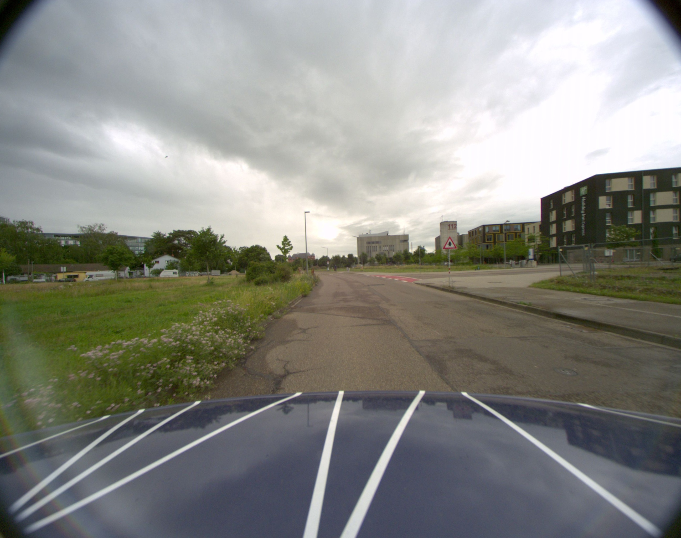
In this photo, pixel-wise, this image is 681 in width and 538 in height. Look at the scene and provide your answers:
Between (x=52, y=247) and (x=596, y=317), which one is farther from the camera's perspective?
(x=52, y=247)

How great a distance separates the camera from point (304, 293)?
13.7 meters

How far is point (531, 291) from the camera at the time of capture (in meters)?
11.6

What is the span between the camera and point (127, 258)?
36592mm

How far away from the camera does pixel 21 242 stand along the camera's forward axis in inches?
2646

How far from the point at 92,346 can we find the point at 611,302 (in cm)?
1434

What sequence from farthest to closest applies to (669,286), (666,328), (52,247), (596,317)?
(52,247) → (669,286) → (596,317) → (666,328)

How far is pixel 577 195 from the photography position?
157ft

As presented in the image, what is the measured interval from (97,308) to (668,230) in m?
75.3

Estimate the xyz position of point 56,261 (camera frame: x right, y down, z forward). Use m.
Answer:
(-85.49, -2.98, 71.53)

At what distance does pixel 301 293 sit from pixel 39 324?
30.3ft

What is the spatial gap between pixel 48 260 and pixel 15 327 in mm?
105111

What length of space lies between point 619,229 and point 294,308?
163 ft

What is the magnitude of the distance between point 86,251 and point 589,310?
117073mm

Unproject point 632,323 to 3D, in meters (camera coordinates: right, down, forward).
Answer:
(6.99, 1.24, 5.75)

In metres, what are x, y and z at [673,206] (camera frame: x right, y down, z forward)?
(57.97, -11.41, 41.84)

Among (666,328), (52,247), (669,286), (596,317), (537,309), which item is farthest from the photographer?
(52,247)

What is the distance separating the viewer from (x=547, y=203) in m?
56.9

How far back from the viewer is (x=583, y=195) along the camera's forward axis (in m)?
46.4

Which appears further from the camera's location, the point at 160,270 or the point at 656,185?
the point at 160,270

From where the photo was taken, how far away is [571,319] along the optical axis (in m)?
6.44

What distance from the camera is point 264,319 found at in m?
7.06

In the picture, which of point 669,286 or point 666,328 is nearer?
point 666,328
